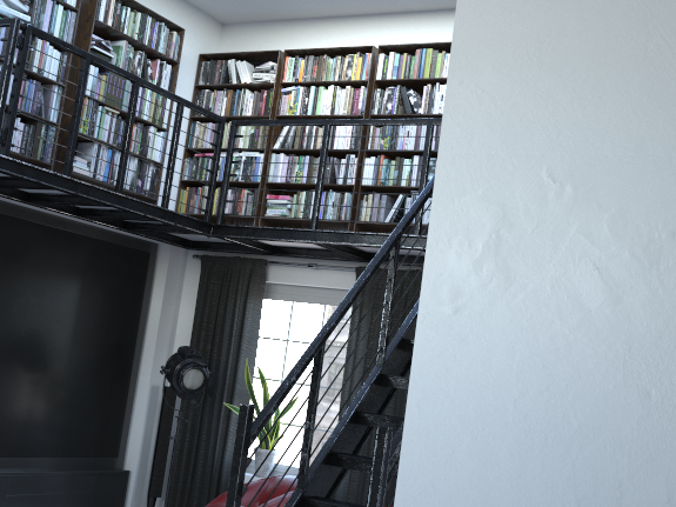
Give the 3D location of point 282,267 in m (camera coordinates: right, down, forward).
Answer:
(-0.47, 0.12, 8.76)

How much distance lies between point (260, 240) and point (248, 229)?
2.16 ft

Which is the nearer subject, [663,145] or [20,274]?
[663,145]

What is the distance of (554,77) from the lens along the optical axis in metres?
2.91

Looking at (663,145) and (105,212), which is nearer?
(663,145)

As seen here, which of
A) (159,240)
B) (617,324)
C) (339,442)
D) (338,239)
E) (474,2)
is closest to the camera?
(617,324)

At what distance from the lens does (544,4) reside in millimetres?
2962

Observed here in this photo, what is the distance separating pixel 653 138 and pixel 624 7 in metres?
0.38

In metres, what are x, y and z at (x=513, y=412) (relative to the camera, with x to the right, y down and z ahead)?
(0.47, 0.43, 2.81)

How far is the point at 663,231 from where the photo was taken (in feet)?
8.84

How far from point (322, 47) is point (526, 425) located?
21.6ft

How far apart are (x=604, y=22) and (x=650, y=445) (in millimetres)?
1140

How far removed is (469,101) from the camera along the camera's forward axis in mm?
3026

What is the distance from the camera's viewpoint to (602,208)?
278 cm

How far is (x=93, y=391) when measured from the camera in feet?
27.9

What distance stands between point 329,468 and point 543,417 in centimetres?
171

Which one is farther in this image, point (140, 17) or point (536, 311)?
point (140, 17)

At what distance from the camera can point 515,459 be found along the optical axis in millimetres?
2785

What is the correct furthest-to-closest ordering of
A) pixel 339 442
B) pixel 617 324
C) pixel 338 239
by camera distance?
pixel 338 239
pixel 339 442
pixel 617 324

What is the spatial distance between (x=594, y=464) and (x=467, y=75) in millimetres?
1151

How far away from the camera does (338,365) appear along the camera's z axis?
8513 millimetres

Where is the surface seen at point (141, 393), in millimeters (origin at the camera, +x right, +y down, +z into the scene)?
(-1687, 1201, 8943)

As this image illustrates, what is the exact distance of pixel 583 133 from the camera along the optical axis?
2.84m
